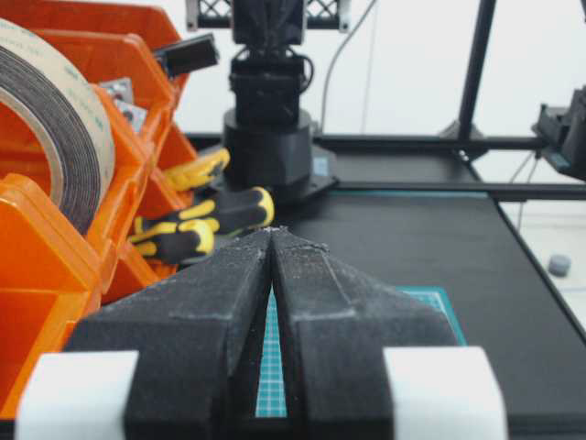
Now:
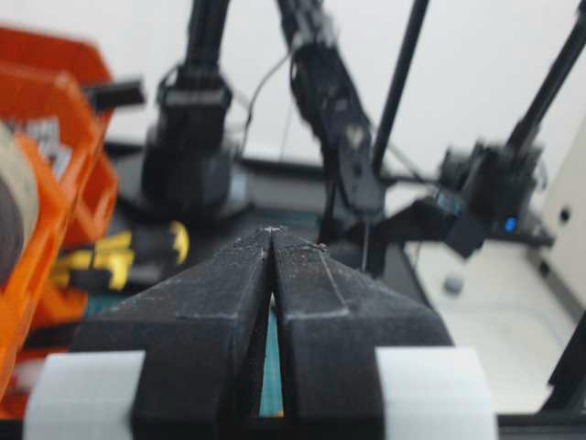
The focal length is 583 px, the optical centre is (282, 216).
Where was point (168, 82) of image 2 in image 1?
[239, 58]
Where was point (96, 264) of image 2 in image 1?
[179, 225]
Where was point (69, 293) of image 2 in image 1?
[153, 259]
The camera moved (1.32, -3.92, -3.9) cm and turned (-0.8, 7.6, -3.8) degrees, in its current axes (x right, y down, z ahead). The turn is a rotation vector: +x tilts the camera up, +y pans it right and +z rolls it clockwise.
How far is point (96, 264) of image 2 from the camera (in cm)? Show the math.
Same point in image 1: (179, 225)
Lens distortion: small
With the camera's turn undone = (179, 225) rotated by (0.8, -7.6, 3.8) degrees = (97, 207)
Shift in y = 207 - 264 = -57 px
Pixels from centre = 207 - 216 = -9 px
Depth = (focal length × move down - pixels from centre × move ahead) / shift = (583 × (-3.92) - (-9) × (-3.9)) / (-57) = (-2285.36 - 35.1) / (-57) = -2320.46 / (-57) = 40.7 cm
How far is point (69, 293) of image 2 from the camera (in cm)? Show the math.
Same point in image 1: (153, 259)
Lens distortion: small
With the camera's turn undone = (153, 259) rotated by (0.8, -7.6, 3.8) degrees = (67, 241)
Shift in y = 241 - 293 = -52 px
Pixels from centre = 241 - 216 = 25 px
Depth = (focal length × move down - pixels from centre × move ahead) / shift = (583 × (-3.92) - 25 × (-3.9)) / (-52) = (-2285.36 - (-97.5)) / (-52) = -2187.86 / (-52) = 42.1 cm
